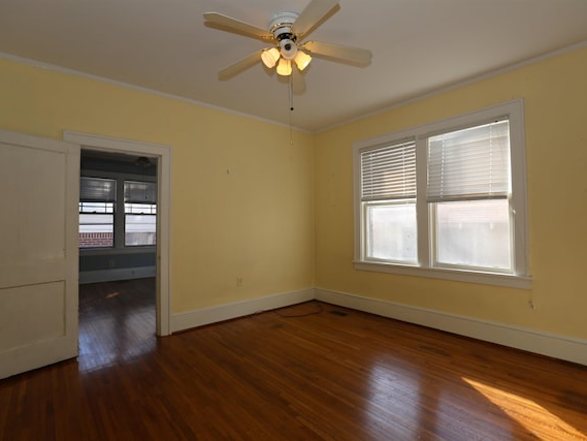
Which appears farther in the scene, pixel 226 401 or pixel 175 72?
pixel 175 72

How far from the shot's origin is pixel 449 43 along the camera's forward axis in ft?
8.74

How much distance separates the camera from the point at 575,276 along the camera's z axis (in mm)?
2732

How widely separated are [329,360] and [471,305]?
69.3 inches

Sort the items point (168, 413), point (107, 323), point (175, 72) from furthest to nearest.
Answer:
point (107, 323), point (175, 72), point (168, 413)

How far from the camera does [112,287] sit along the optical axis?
6368mm

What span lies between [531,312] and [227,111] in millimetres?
4225

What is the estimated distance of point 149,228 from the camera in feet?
25.3

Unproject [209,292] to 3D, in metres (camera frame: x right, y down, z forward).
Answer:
(-1.10, 0.95, 3.98)

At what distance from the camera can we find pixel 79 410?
83.8 inches

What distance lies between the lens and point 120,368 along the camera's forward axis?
277 centimetres

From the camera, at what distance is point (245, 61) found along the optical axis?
2.33 metres

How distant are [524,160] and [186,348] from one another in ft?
13.0

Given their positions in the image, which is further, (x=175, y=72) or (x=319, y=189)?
(x=319, y=189)

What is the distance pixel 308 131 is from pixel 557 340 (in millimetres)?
4186

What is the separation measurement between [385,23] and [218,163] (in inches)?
101

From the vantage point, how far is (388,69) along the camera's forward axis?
10.2ft

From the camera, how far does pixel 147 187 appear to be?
7.63 m

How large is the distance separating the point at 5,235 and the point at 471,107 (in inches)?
188

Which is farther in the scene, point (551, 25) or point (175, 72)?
point (175, 72)

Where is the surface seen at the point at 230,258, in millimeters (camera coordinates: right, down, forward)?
(-873, 528, 4186)

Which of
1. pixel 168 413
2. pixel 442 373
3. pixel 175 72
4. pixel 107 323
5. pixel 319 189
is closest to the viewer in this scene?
pixel 168 413

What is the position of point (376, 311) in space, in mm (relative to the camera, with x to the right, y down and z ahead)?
(1171, 1285, 4268)
